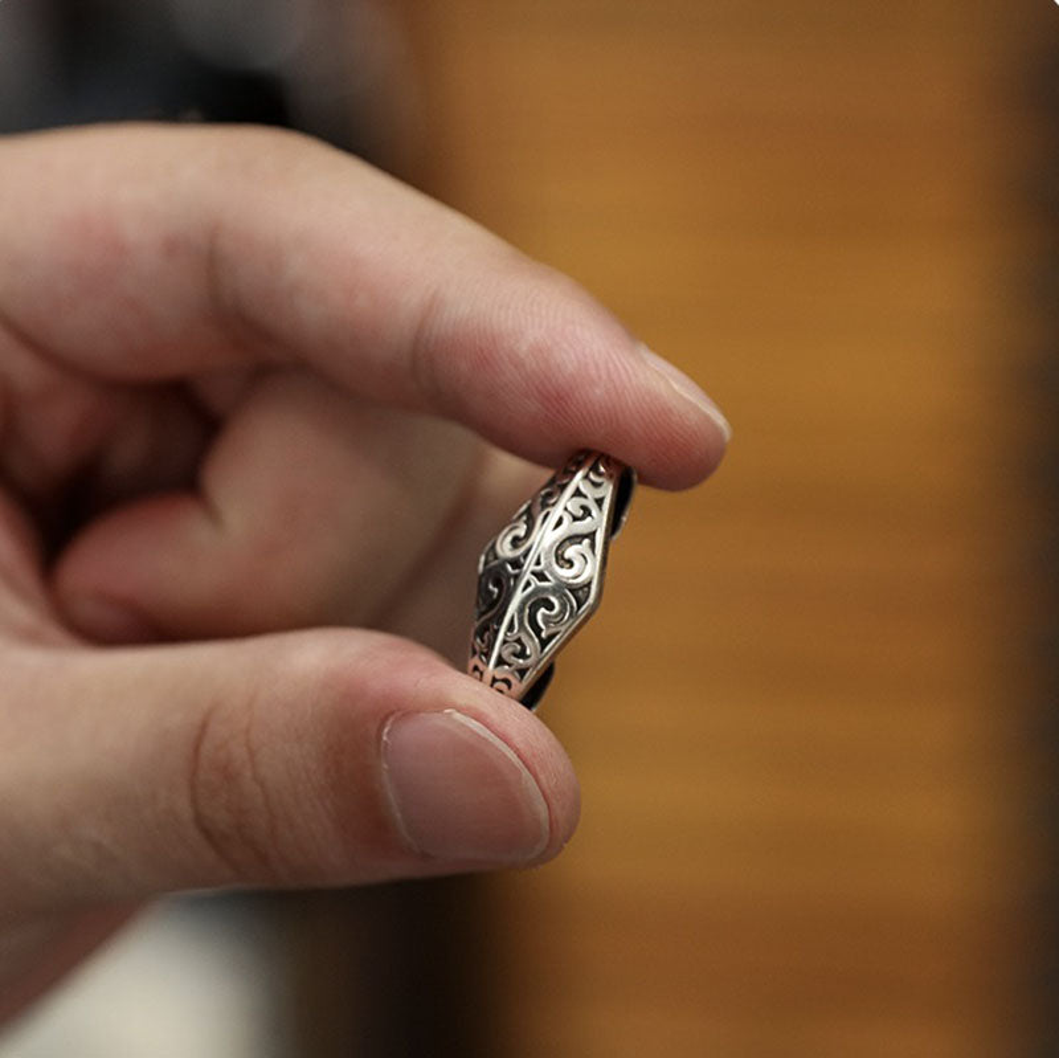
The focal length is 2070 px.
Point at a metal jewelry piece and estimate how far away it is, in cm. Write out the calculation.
Position in the image: (547, 574)
Opposite edges: (494, 687), (602, 454)
Apparent size = sqrt((602 - 494)**2 + (687 - 454)**2) = 257 px
True size ~ 2.1 cm
Distance = focal length * true size / apparent size = 2070 * 2.1 / 257 = 16.9 cm
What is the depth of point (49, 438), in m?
0.215
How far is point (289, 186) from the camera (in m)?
0.196
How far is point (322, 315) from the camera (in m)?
0.194
